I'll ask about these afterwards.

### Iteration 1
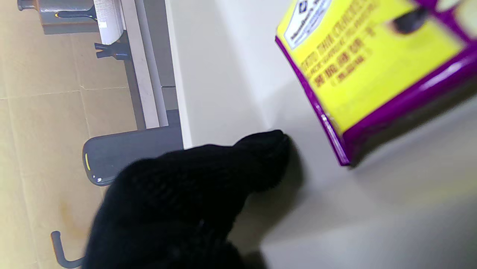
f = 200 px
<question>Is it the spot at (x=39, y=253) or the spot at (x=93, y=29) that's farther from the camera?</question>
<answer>As for the spot at (x=39, y=253) and the spot at (x=93, y=29), the farther away is the spot at (x=93, y=29).</answer>

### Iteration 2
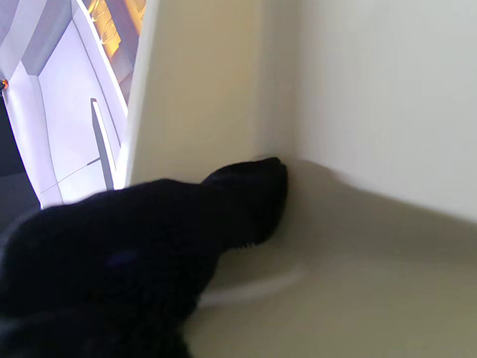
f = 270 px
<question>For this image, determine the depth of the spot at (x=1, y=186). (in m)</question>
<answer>The range from the camera to the spot at (x=1, y=186) is 1.546 m.</answer>
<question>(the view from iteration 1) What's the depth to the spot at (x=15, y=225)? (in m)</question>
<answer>From the lens, the spot at (x=15, y=225) is about 0.299 m away.</answer>
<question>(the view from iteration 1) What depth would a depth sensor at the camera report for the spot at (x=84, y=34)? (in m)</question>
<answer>The depth of the spot at (x=84, y=34) is 0.355 m.</answer>
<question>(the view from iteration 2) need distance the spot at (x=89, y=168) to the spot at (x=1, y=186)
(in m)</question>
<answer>The vector from the spot at (x=89, y=168) to the spot at (x=1, y=186) has a length of 1.491 m.</answer>
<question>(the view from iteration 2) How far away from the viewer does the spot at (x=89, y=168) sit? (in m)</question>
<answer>The camera sees the spot at (x=89, y=168) at a depth of 0.607 m.</answer>
